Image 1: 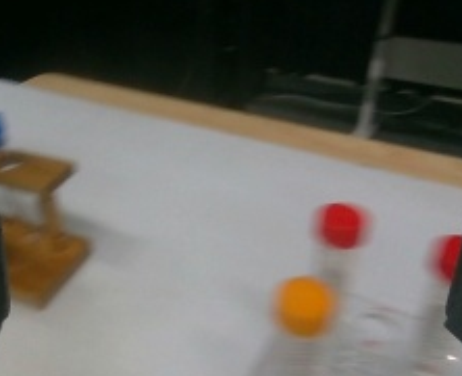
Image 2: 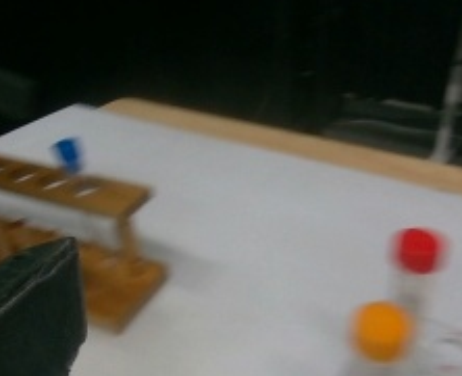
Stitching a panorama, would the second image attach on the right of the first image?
No.
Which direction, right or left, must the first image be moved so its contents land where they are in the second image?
Right.
